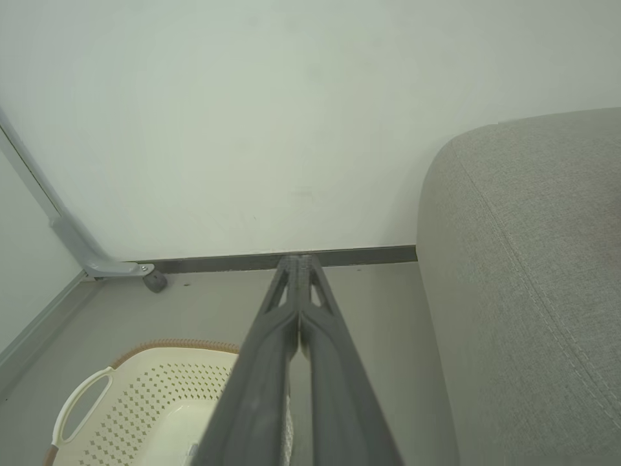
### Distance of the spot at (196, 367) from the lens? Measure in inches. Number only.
19.5

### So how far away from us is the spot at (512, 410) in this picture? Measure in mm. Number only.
212

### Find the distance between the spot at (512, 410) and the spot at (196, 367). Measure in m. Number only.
0.445

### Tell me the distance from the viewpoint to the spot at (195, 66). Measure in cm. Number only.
57.1

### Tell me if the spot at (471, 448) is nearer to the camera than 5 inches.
no

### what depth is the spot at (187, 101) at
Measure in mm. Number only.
609

